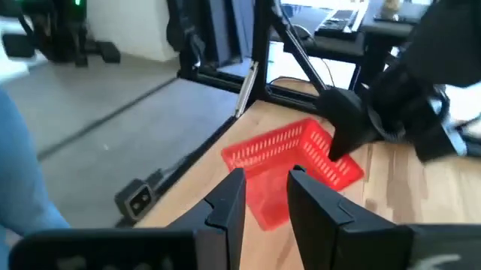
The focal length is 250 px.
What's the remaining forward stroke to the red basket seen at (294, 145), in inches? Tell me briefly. It's 10.0 inches.
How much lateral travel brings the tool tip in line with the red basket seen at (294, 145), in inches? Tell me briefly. Approximately 2.6 inches to the right.
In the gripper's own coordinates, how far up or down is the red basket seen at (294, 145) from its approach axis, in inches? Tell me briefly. The gripper should go 3.5 inches down.
